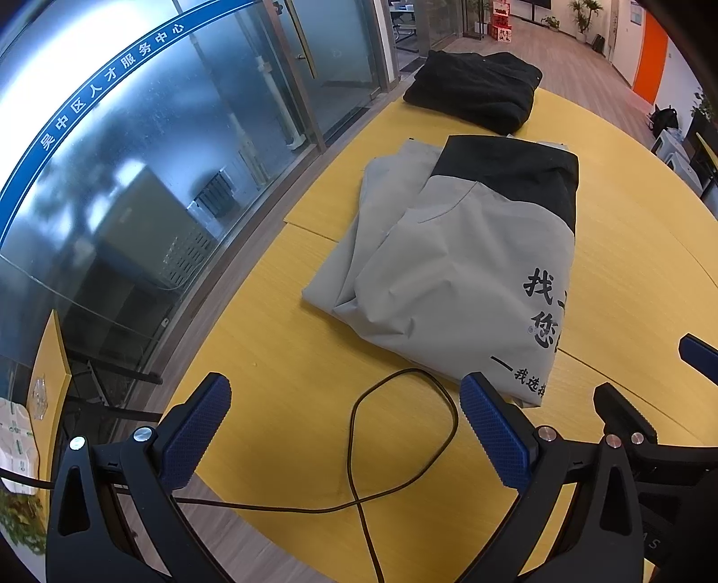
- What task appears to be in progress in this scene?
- It appears that garments are being folded or stacked with a gripper.
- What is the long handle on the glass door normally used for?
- It is normally used for pulling or pushing the door open and closed.
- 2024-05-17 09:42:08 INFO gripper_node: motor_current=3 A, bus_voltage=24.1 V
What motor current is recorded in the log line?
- The recorded motor current is 3 A.
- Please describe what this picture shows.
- A wide-angle view from a gripper shows folded grey and black fabric items and a black cable on a yellow table, beside a glass partition in an indoor space.
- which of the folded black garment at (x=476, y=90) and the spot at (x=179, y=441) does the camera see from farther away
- the folded black garment at (x=476, y=90)
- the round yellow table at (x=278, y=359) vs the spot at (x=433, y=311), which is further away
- the round yellow table at (x=278, y=359)
